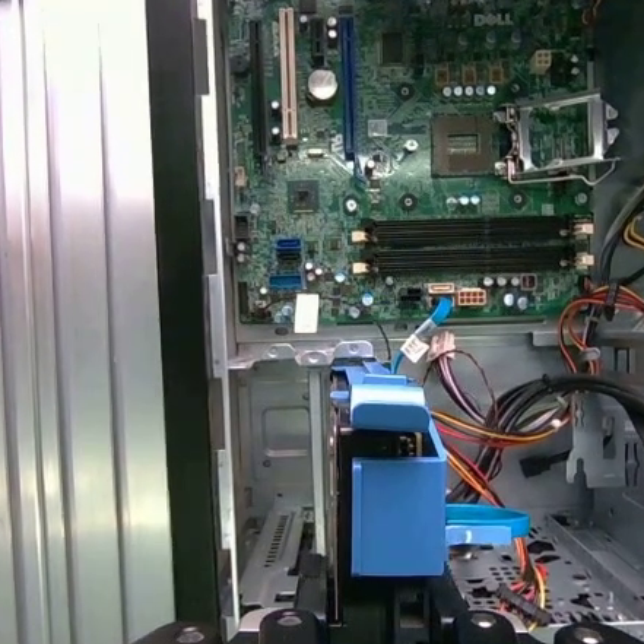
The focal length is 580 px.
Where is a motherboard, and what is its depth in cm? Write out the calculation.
Pixel: (405, 152)
Edge pixels: (232, 162), (593, 162)
Apparent size = 593 - 232 = 361 px
Physical size ≈ 23.9 cm
Depth = focal length * physical size / apparent size = 580 * 23.9 / 361 = 38.4 cm
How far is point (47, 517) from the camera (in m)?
0.425
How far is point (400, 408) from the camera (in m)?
0.118
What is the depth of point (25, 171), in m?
0.414
